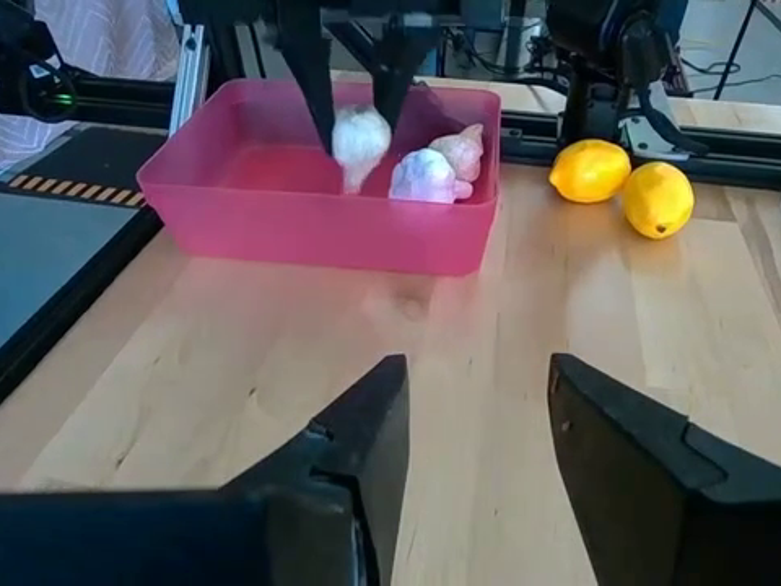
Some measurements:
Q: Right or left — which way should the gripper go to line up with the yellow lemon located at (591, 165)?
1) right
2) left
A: 1) right
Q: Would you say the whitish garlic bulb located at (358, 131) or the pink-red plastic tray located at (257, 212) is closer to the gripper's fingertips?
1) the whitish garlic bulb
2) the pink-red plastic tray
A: 1) the whitish garlic bulb
